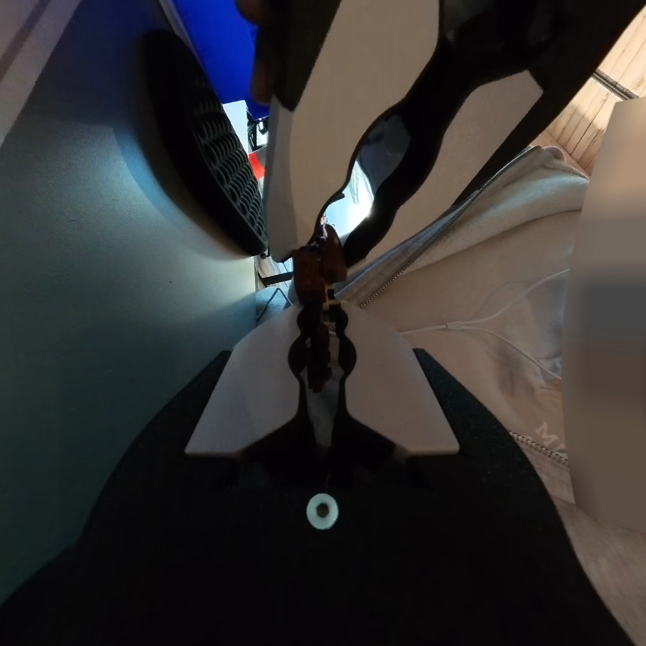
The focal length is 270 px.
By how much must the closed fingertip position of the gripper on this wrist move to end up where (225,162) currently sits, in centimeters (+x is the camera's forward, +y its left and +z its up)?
(8.6, 8.3, 12.8)

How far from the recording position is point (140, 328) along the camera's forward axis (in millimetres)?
117

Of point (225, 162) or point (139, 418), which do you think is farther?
point (225, 162)

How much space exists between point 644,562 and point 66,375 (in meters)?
0.27

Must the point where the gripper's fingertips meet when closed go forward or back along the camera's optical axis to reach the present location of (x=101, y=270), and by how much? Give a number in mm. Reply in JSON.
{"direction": "back", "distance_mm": 40}

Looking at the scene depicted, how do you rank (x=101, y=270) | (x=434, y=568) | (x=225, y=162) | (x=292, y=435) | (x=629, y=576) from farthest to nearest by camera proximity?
(x=225, y=162), (x=629, y=576), (x=101, y=270), (x=292, y=435), (x=434, y=568)

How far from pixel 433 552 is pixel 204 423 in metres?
0.06

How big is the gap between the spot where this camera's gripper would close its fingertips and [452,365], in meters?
0.12

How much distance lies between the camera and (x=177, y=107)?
0.570 feet

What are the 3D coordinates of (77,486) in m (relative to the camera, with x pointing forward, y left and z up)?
(0.079, 0.071, -0.048)

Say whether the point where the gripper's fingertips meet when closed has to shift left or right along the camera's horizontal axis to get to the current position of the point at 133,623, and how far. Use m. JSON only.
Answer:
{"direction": "left", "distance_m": 0.027}

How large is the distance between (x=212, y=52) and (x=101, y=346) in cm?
29.9

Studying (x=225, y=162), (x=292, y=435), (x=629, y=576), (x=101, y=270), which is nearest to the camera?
(x=292, y=435)

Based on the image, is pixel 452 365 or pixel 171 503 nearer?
pixel 171 503

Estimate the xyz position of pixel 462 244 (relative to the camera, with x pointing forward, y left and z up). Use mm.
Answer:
(228, -118, 66)

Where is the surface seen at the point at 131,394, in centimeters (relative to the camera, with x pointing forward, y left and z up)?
(10.4, 7.4, -2.8)

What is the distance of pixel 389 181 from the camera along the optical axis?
0.11m

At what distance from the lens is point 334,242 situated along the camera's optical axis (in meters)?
0.11

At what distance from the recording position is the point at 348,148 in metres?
0.08

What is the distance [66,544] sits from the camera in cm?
7.3

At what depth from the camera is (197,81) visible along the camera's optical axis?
20.8cm

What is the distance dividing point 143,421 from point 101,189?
0.319 ft

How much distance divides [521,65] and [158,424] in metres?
0.14

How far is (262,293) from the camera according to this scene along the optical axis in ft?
1.02

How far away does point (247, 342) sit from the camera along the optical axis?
3.90 inches

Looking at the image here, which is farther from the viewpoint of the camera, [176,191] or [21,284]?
[176,191]

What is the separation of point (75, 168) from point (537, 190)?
12.22 inches
